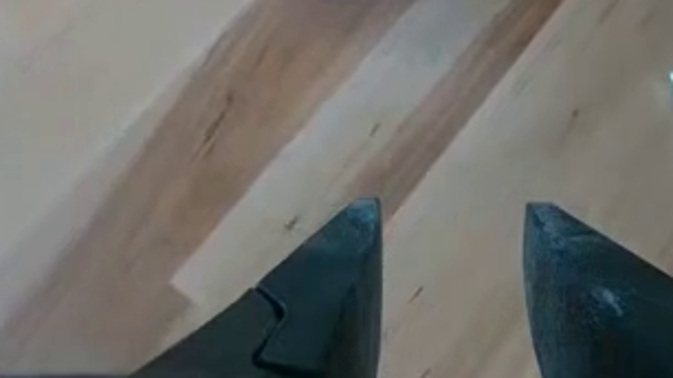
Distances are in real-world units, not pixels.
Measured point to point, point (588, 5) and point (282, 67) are 12.3 cm apart.
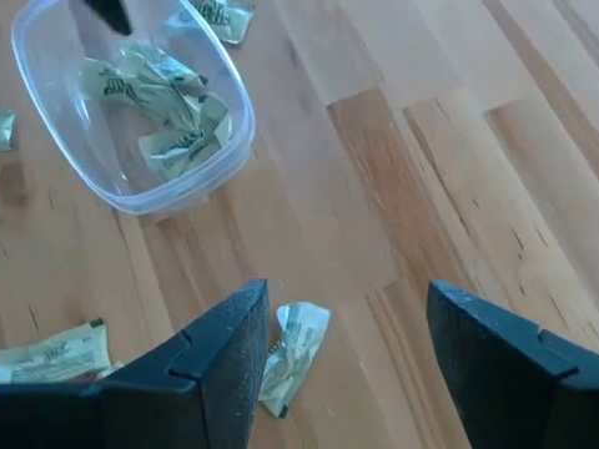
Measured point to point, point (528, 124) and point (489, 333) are 22.3 cm apart.
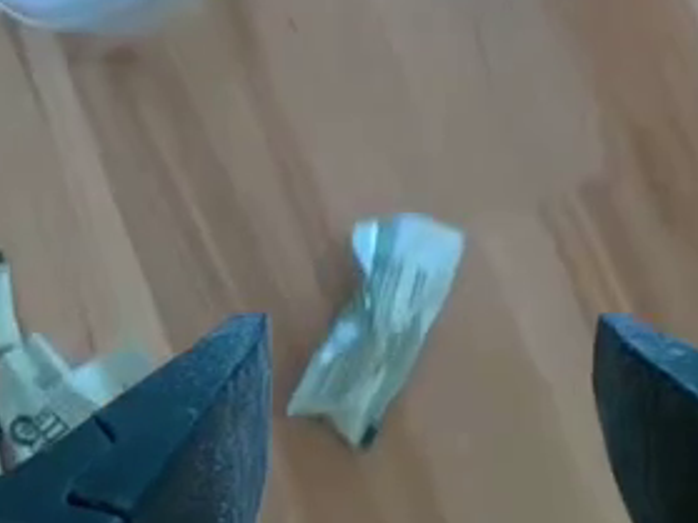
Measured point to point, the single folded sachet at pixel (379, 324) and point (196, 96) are 8.1 cm apart.
